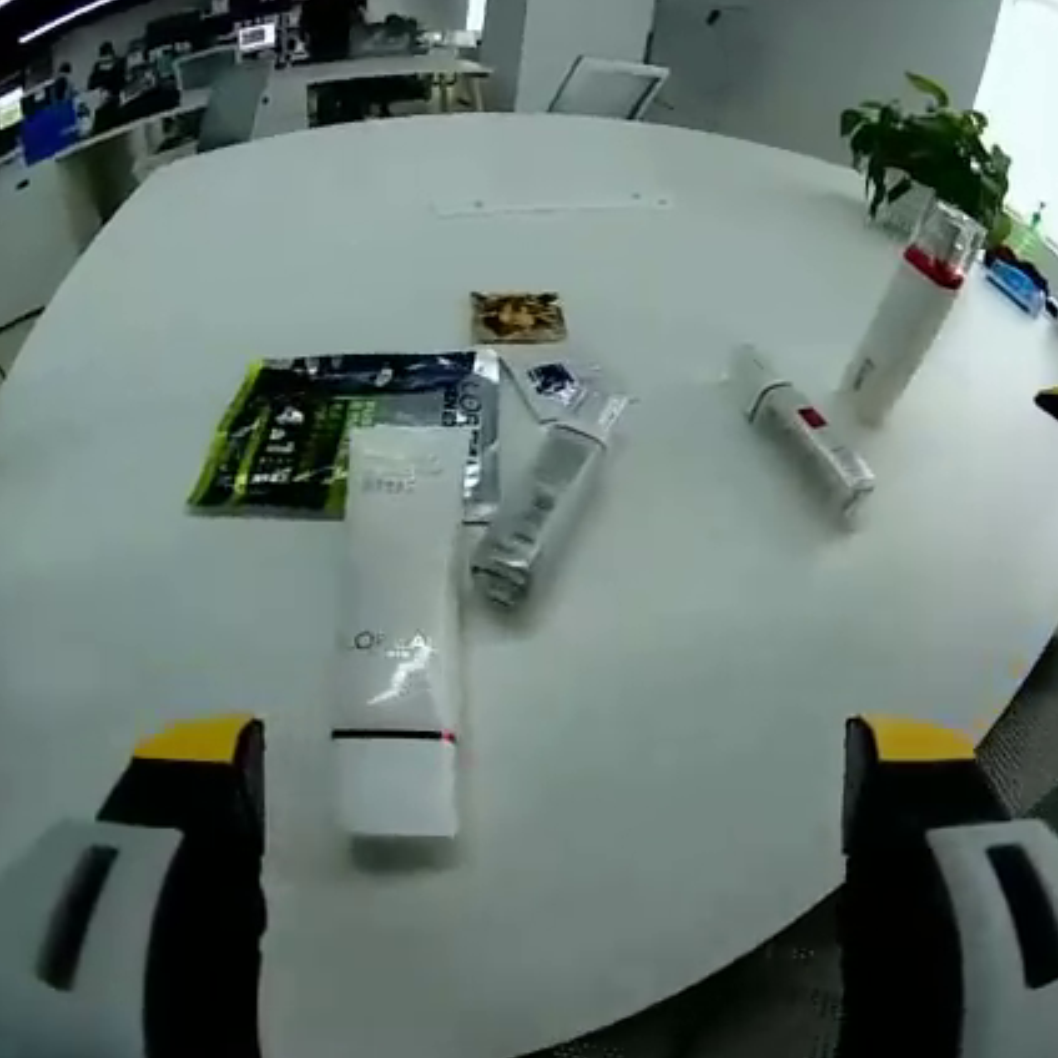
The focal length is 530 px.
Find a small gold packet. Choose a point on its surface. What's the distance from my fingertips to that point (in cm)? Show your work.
Where the fingertips would meet: pixel (533, 691), depth ≈ 12.4 cm
Small gold packet: pixel (520, 318), depth ≈ 34.8 cm
Forward = object depth − fingertip depth = 34.8 − 12.4 = 22.4 cm
Right of the fingertips ≈ -1.4 cm
Down from the fingertips ≈ -16.7 cm
Straight-line distance = √(forward² + right² + down²) = √(22.4² + (-1.4)² + (-16.7)²) = 28.0 cm
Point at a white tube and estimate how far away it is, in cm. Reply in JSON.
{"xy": [397, 652], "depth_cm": 16.6}
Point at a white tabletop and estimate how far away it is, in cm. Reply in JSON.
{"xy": [734, 640], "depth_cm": 21.4}
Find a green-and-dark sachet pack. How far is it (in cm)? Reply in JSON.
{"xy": [335, 427], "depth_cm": 26.2}
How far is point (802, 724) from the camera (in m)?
0.19
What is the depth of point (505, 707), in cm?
18.6
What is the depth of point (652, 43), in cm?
267.7
